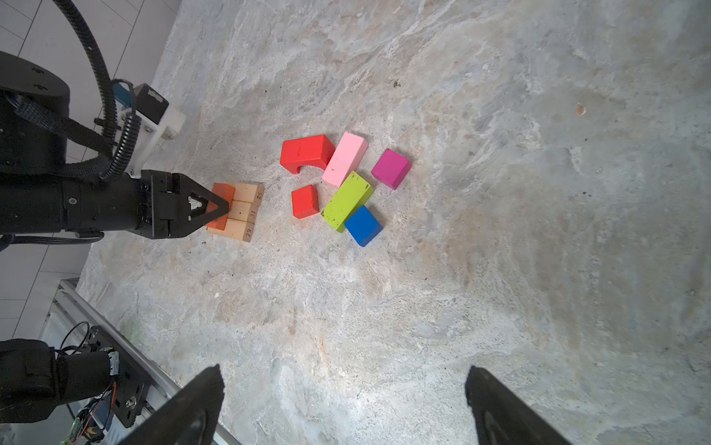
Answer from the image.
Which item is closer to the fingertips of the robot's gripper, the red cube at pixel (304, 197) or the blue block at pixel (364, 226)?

the blue block

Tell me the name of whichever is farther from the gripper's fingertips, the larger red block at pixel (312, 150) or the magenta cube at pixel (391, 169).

the larger red block

